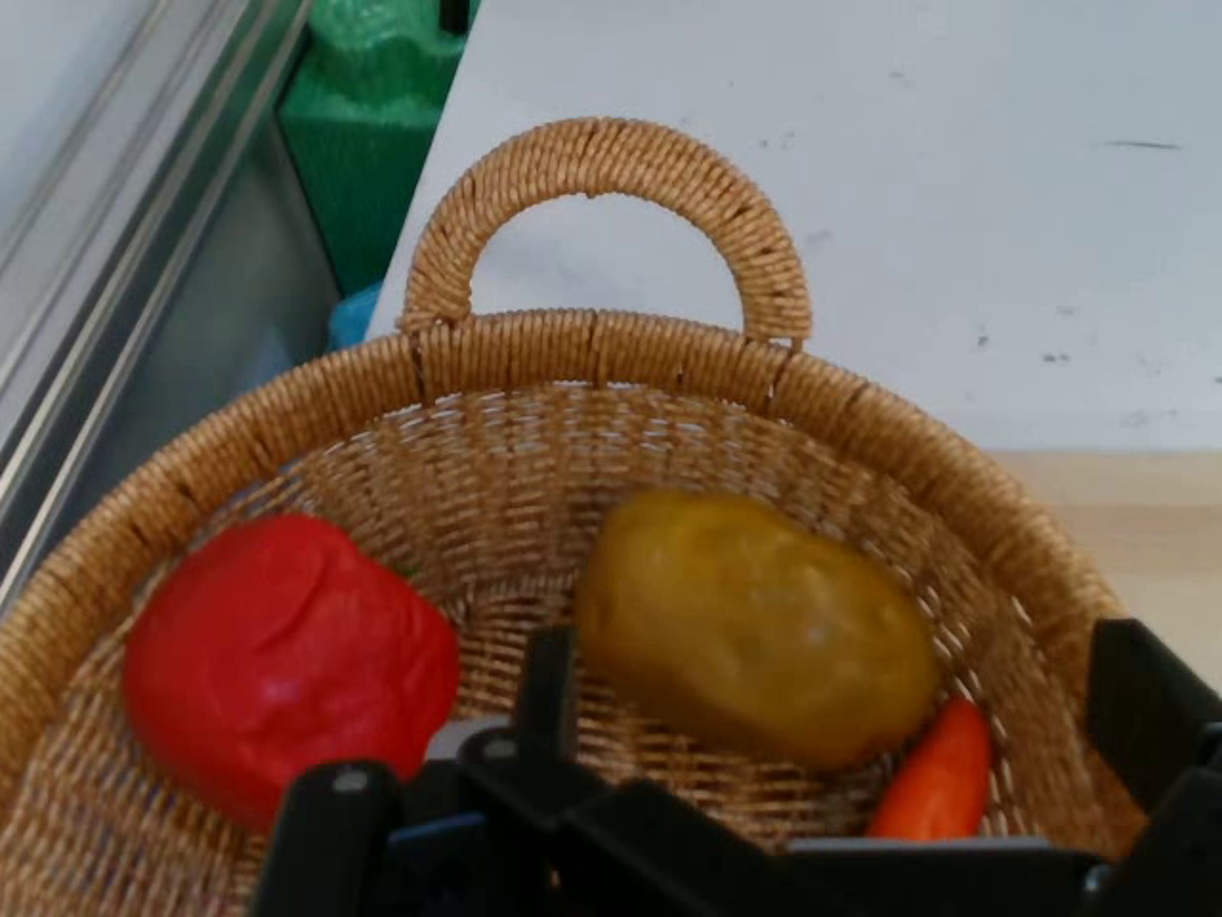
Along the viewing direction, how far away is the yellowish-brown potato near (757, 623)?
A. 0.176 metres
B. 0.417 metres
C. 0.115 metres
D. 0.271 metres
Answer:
D
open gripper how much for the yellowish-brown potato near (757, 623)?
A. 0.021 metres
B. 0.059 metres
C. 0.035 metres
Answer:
B
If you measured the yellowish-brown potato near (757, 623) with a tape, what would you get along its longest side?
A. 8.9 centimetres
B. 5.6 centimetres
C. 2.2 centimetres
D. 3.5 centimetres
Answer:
A
